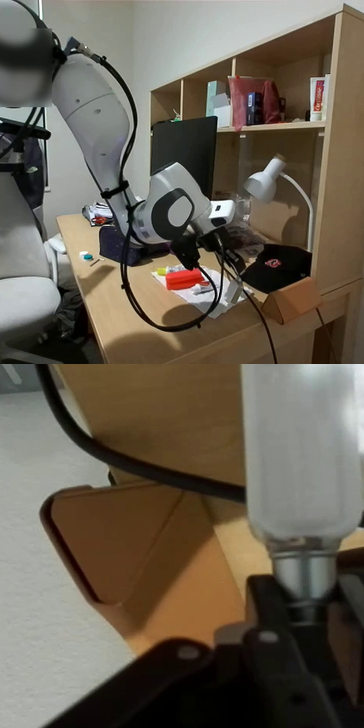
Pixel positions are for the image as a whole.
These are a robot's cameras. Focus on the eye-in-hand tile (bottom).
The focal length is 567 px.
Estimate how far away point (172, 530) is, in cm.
23.9
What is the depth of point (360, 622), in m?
0.140
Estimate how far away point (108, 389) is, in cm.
20.5
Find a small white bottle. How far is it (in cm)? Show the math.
Pixel: (302, 441)
Endpoints: (246, 469), (359, 464)
Span in the image = √((359 - 246)² + (469 - 464)²) = 113 px
Actual span ≈ 3.1 cm
Distance = focal length · actual span / span in the image = 567 · 3.1 / 113 = 15.6 cm
